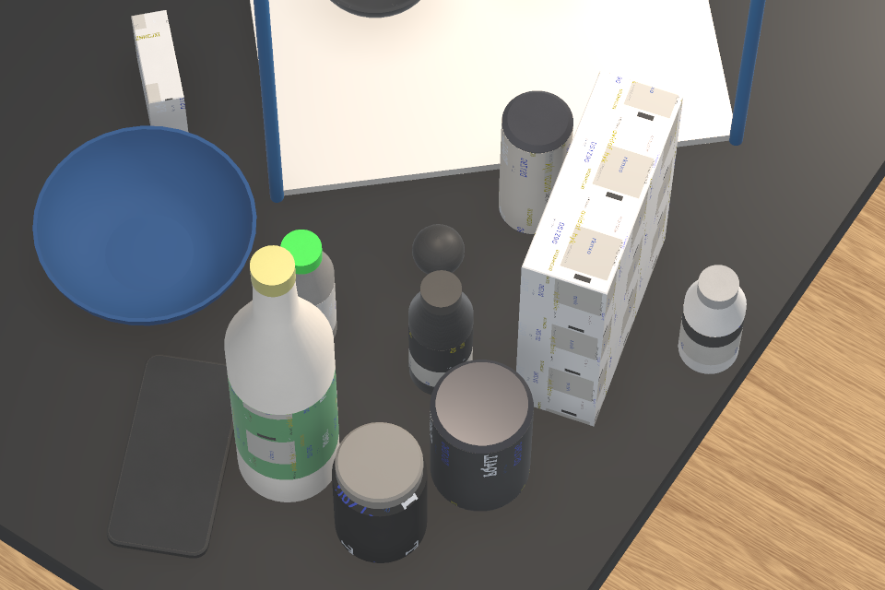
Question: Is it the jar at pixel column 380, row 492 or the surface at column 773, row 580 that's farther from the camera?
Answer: the surface at column 773, row 580

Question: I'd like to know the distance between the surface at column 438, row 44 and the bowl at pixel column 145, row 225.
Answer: 0.9 ft

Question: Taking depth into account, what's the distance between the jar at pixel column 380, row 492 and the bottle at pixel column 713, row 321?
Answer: 0.9 ft

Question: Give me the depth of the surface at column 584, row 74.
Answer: 8.8 ft

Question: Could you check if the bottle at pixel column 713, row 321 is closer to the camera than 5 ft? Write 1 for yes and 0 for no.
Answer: 0

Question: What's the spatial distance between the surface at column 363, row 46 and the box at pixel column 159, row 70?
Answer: 0.6 ft

